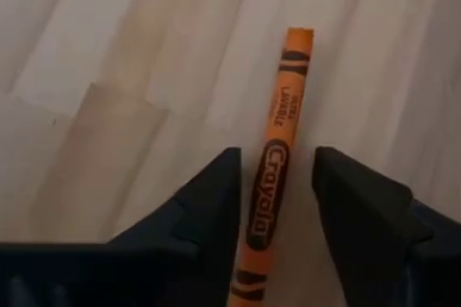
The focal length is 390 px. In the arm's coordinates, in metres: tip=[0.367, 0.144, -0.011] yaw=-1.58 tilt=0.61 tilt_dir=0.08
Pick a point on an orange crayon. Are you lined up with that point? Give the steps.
Orange crayon: at (273, 167)
Where the gripper would land if lowered straight down: (287, 167)
Error right in the picture ≈ -0.004 m
Error up in the picture ≈ -0.001 m
Picture right, in the arm's axes = (cos(yaw), sin(yaw)) = (cos(-1.58), sin(-1.58)) = (-0.009, -1.000)
Picture up, in the arm's axes = (-sin(yaw), cos(yaw)) = (1.000, -0.009)
Move = error right × picture right + error up × picture up = -0.004 × (-0.009, -1.000) + (-0.001) × (1.000, -0.009) = (-0.001, 0.004) m
Target = tip + move = (0.367, 0.144) + (-0.001, 0.004) = (0.366, 0.148) m
Length of the move = √((-0.001)² + 0.004²) = 0.004 m
Lined up (within 0.02 m)? 0.004 < 0.02, so yes
